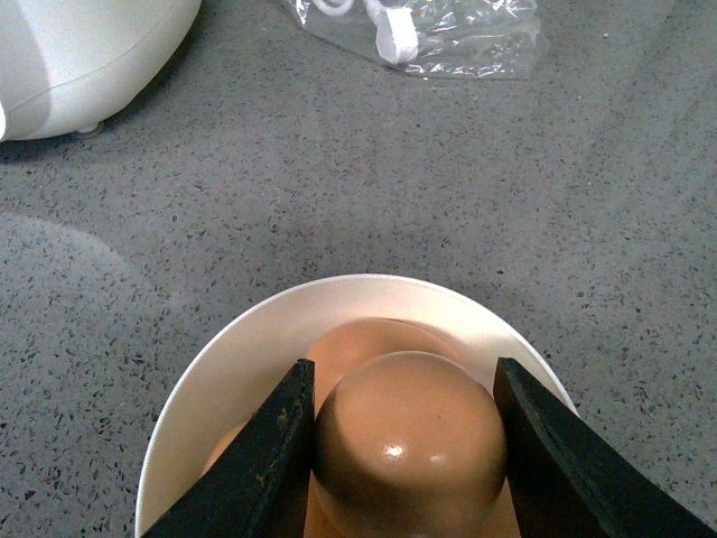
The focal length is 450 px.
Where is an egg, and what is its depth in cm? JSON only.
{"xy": [409, 462], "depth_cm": 7.8}
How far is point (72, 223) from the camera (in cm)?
21.5
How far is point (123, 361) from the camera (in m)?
0.18
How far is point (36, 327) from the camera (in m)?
0.18
